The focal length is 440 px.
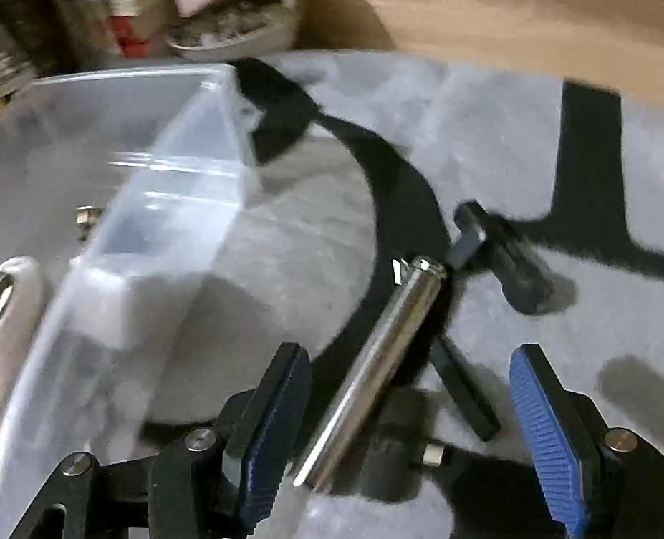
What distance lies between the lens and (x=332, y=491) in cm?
14.5

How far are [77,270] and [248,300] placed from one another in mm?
87

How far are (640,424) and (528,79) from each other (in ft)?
0.75

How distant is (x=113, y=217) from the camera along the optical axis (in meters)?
0.14

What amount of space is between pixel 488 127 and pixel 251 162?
0.14 m

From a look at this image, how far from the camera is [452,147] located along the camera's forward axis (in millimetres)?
232

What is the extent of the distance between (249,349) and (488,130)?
176mm

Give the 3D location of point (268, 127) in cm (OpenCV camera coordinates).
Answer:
(-4.1, -8.7, 26.3)

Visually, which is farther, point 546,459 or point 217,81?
point 217,81

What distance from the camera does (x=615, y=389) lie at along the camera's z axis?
0.481ft

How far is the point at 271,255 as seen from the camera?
0.691ft

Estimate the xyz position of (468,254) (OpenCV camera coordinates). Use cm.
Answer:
(5.7, -0.6, 18.0)

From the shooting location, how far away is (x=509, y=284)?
0.568 ft

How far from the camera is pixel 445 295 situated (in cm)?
18.5

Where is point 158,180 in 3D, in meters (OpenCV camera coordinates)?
(-0.067, -0.033, 0.157)

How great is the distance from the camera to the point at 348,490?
145 millimetres

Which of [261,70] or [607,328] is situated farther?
[261,70]

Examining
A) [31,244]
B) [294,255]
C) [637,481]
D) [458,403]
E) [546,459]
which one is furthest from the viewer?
[31,244]

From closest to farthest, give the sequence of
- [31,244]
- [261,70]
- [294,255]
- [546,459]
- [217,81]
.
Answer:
[546,459]
[217,81]
[294,255]
[31,244]
[261,70]

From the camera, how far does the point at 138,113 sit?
0.21 m

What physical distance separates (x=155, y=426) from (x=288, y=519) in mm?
68

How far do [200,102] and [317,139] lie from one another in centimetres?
9.5
